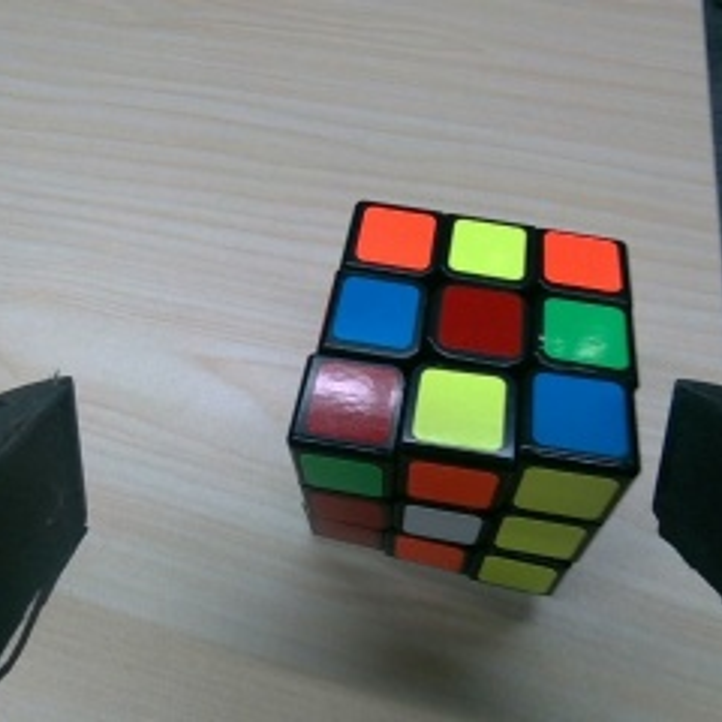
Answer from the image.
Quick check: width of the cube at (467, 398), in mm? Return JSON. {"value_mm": 54}
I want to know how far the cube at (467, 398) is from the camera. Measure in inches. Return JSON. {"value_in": 4.3}
